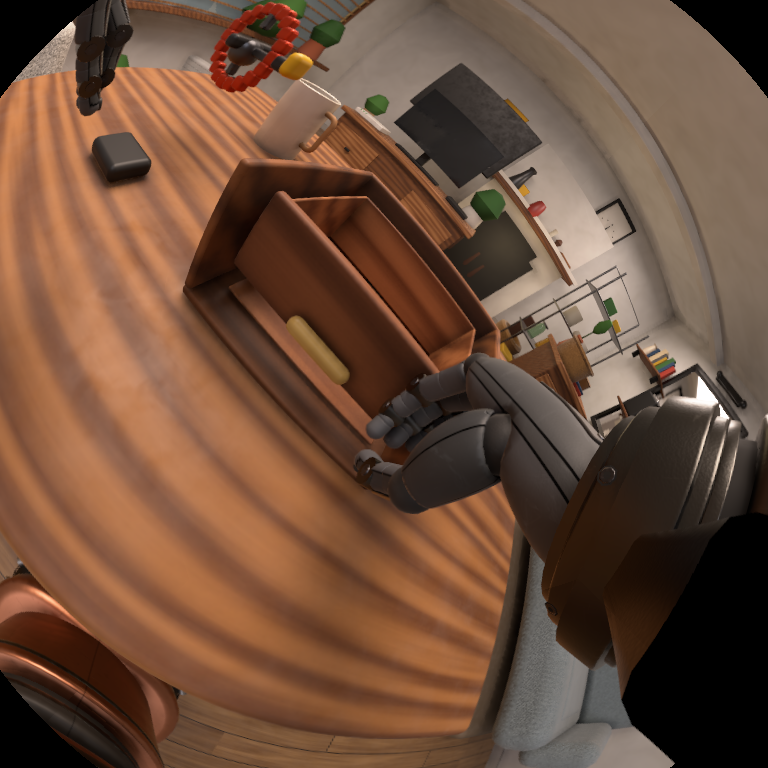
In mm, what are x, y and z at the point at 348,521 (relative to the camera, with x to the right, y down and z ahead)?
(-27, 106, 204)

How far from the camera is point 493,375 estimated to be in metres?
0.095

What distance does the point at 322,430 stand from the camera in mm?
215

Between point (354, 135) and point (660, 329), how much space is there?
474.6cm

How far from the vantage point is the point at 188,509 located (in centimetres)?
12.9

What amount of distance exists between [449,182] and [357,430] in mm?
4133

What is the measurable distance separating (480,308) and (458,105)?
258.6 centimetres

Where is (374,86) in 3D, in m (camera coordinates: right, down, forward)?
(-0.135, -4.229, 2.534)

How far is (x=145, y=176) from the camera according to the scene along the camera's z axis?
0.167 meters

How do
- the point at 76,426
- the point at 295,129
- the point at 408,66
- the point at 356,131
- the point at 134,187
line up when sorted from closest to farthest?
the point at 76,426
the point at 134,187
the point at 295,129
the point at 356,131
the point at 408,66

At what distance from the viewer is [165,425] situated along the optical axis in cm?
13.8

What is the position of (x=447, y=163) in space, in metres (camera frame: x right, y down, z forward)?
(0.531, -1.844, 1.882)

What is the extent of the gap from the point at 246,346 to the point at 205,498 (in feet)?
0.363

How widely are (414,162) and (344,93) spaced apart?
2610 mm

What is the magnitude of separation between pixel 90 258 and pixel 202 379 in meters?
0.140

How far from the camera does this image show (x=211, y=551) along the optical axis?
0.127 meters

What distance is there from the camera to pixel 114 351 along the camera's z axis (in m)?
0.125

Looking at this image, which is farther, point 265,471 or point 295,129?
point 295,129

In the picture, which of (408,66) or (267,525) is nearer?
(267,525)

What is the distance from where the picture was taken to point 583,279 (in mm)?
3210

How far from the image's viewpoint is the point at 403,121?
1749 mm

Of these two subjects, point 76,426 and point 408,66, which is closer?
point 76,426

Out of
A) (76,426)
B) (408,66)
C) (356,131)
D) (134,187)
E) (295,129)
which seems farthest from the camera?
(408,66)
